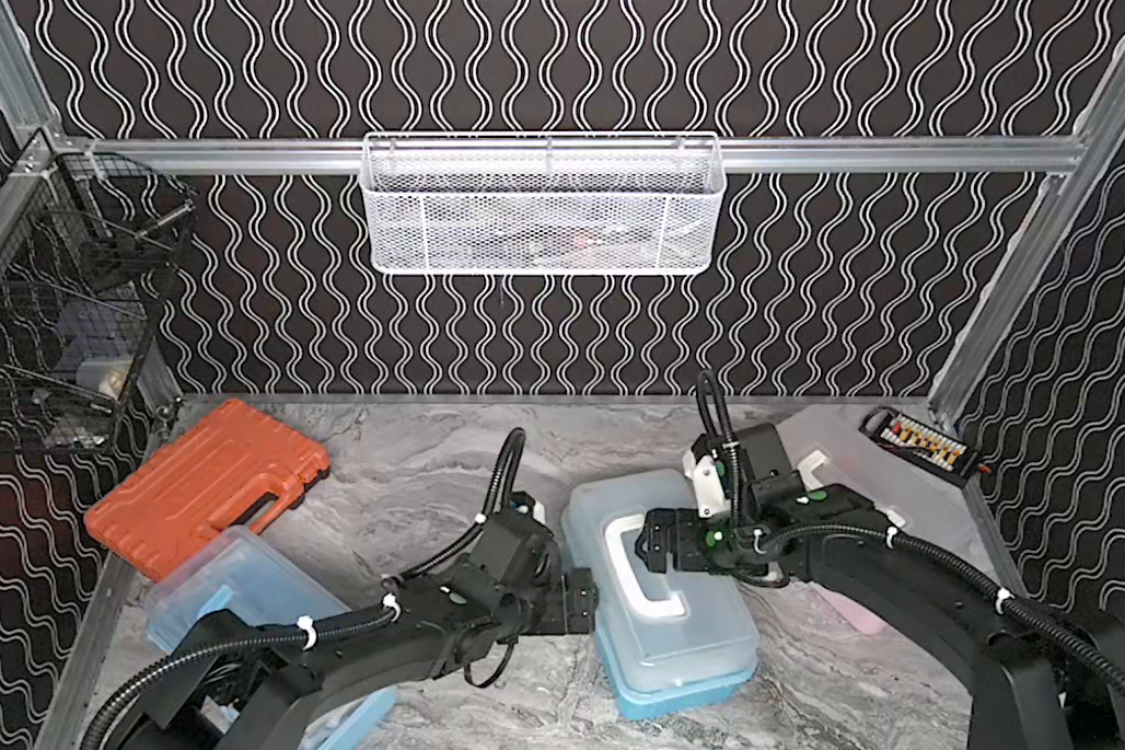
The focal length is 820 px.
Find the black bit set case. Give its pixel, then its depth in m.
(907, 437), 1.156 m
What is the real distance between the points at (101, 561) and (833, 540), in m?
0.925
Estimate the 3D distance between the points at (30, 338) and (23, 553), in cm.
24.6
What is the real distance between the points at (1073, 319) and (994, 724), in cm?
71.8
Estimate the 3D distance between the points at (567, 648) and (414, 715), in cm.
19.5
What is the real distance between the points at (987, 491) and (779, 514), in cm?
66.3
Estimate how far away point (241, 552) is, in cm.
94.8
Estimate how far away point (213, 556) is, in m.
0.923
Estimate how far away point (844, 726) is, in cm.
91.1
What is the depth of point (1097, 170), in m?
0.941
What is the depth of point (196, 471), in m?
1.072
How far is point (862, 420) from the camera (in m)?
1.194
